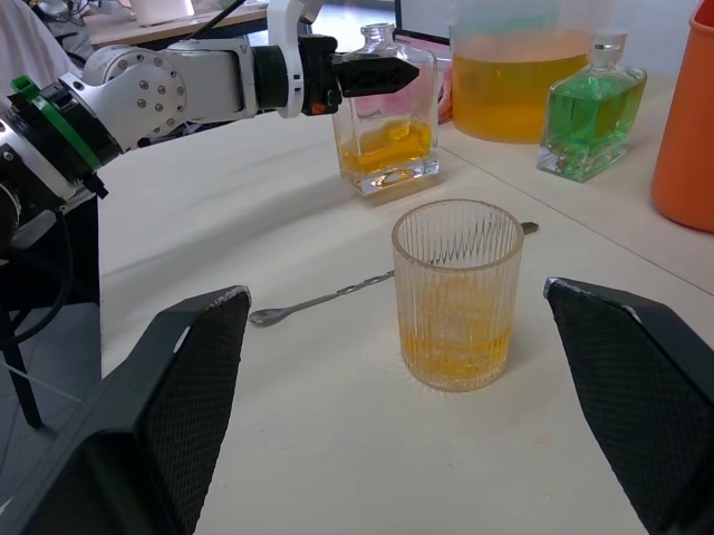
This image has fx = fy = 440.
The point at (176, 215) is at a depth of 45.8 centimeters.
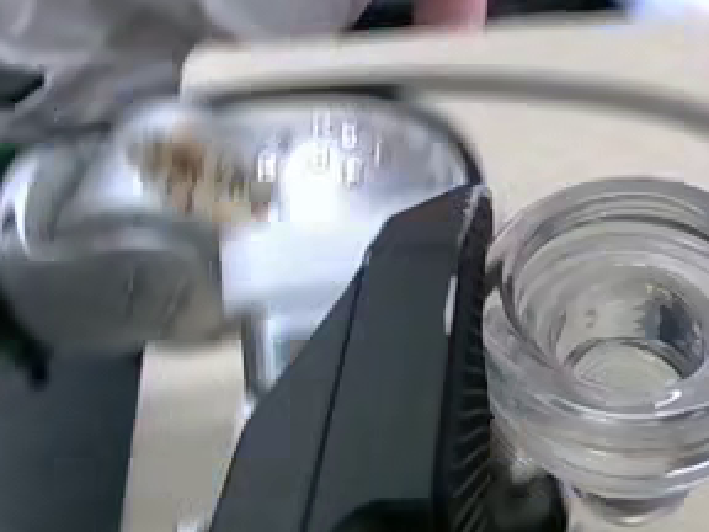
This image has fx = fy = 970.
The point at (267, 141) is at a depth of 26.0 centimeters.
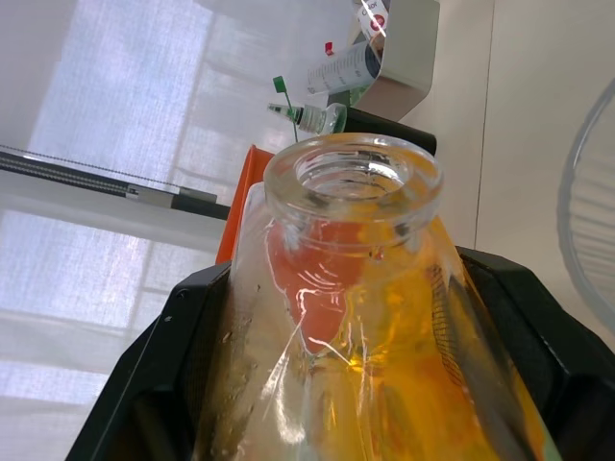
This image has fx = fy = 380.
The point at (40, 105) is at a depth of 65.6 centimeters.
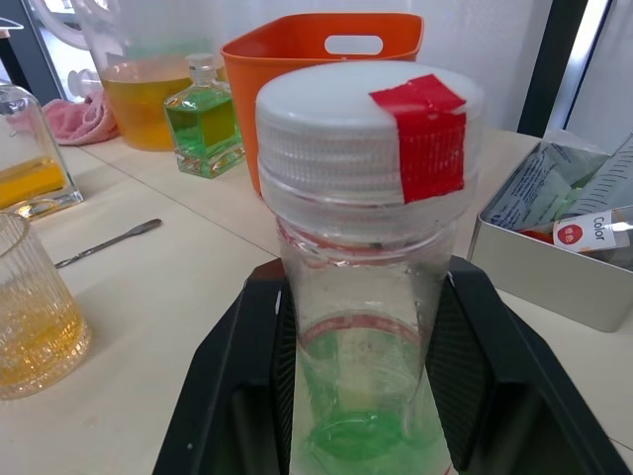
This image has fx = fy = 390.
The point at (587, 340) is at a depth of 25.4 centimeters.
